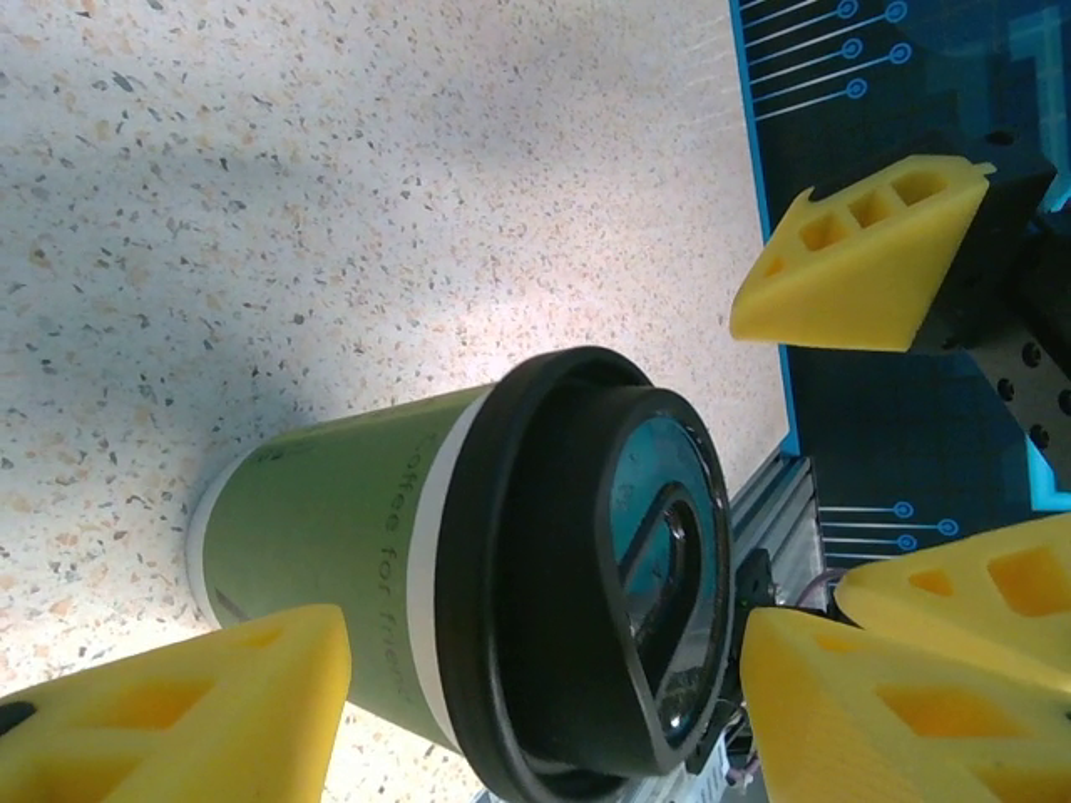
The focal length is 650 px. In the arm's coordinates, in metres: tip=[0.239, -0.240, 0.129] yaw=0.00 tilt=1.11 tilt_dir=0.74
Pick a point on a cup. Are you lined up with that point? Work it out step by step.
Cup: at (362, 536)
Going straight down, the gripper lands at: (544, 639)
Offset right in the picture ≈ -0.003 m
Offset up in the picture ≈ 0.014 m
Picture right, in the arm's axes = (cos(yaw), sin(yaw)) = (cos(0.00), sin(0.00)) = (1.000, 0.000)
Picture up, in the arm's axes = (-sin(yaw), cos(yaw)) = (0.000, 1.000)
Move = offset right × picture right + offset up × picture up = -0.003 × (1.000, 0.000) + 0.014 × (0.000, 1.000) = (-0.003, 0.014) m
Goal = tip + move = (0.239, -0.240) + (-0.003, 0.014) = (0.236, -0.226) m
Distance to move = √((-0.003)² + 0.014²) = 0.014 m
Lined up (within 0.02 m)? 0.014 < 0.02, so yes
